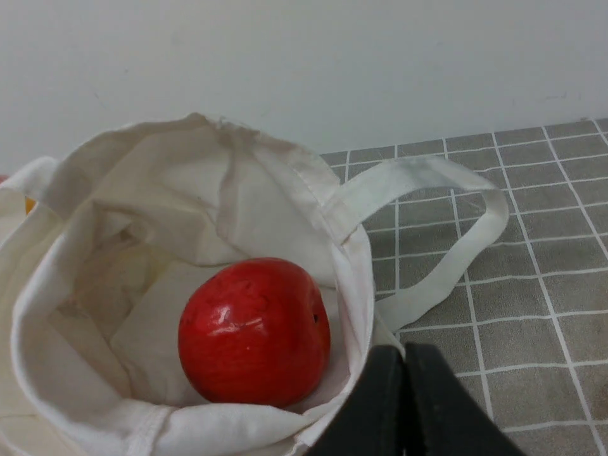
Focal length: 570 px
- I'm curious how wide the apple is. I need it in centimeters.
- 8.0 centimetres
